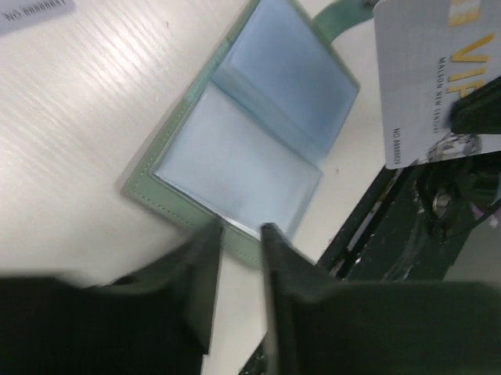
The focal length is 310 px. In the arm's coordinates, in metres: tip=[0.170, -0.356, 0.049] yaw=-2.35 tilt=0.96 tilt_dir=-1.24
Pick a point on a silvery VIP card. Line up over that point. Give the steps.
Silvery VIP card: at (439, 46)
Going straight down, the gripper lands at: (218, 223)
Gap right in the image ≈ 0.034 m
Gap up in the image ≈ 0.069 m
Image right, in the arm's axes = (cos(yaw), sin(yaw)) = (cos(-2.35), sin(-2.35)) = (-0.703, -0.711)
Image up, in the arm's axes = (-sin(yaw), cos(yaw)) = (0.711, -0.703)
Move = gap right × image right + gap up × image up = 0.034 × (-0.703, -0.711) + 0.069 × (0.711, -0.703) = (0.025, -0.073) m
Target = tip + move = (0.170, -0.356) + (0.025, -0.073) = (0.195, -0.429) m
Distance to move = √(0.025² + (-0.073)²) = 0.077 m
Lined up already (within 0.02 m)? 0.077 ≥ 0.02, so no
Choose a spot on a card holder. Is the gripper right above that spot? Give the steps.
Card holder: at (239, 151)
Going straight down, the gripper lands at: (218, 223)
Gap right in the image ≈ 0.012 m
Gap up in the image ≈ 0.040 m
Image right, in the arm's axes = (cos(yaw), sin(yaw)) = (cos(-2.35), sin(-2.35)) = (-0.703, -0.711)
Image up, in the arm's axes = (-sin(yaw), cos(yaw)) = (0.711, -0.703)
Move = gap right × image right + gap up × image up = 0.012 × (-0.703, -0.711) + 0.040 × (0.711, -0.703) = (0.020, -0.037) m
Target = tip + move = (0.170, -0.356) + (0.020, -0.037) = (0.190, -0.393) m
Distance to move = √(0.020² + (-0.037)²) = 0.042 m
Lined up (within 0.02 m)? 0.042 ≥ 0.02, so no
